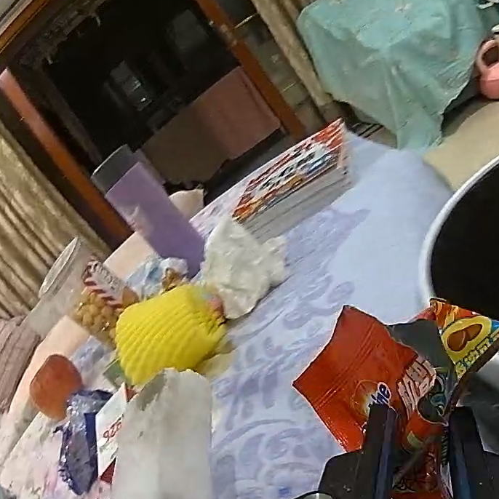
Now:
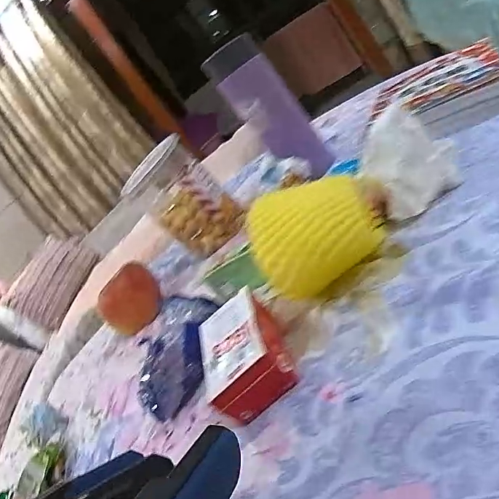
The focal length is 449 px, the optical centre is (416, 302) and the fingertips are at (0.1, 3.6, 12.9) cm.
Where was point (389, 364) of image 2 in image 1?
[213, 444]
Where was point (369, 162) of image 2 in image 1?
[208, 271]
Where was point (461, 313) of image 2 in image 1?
[260, 401]
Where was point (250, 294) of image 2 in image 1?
[126, 389]
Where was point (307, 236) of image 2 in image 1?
[154, 343]
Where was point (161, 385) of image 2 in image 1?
[73, 465]
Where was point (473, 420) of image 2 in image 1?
[254, 487]
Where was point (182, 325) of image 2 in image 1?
[82, 416]
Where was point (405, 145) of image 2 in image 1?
[234, 253]
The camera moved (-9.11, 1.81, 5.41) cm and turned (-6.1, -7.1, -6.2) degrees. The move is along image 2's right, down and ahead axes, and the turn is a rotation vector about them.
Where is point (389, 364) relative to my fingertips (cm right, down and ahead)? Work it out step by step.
Match in image 1: (213, 444)
Lens distortion: too large to triangulate
Depth by eye ≈ 22.5 cm
Right of the camera = (x - centre x) * depth / focal length = (389 - 416) * 22.5 / 449 = -1.4 cm
Down from the camera = (y - centre y) * depth / focal length = (364 - 302) * 22.5 / 449 = 3.1 cm
Offset = (right, down, depth) - fingertips = (-1.4, 3.1, 22.5) - (0.1, 3.6, 12.9) = (-1.5, -0.5, 9.6) cm
Would closing now pinch that exact spot? no
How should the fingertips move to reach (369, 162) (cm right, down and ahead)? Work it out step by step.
Match in image 1: (208, 271)
Lens distortion: too large to triangulate
Depth by eye ≈ 30.3 cm
Right of the camera ≈ -3.3 cm
Down from the camera ≈ -9.8 cm
Offset = (right, down, depth) - fingertips = (-3.3, -9.8, 30.3) - (0.1, 3.6, 12.9) = (-3.4, -13.4, 17.4) cm
Would closing now pinch that exact spot? no
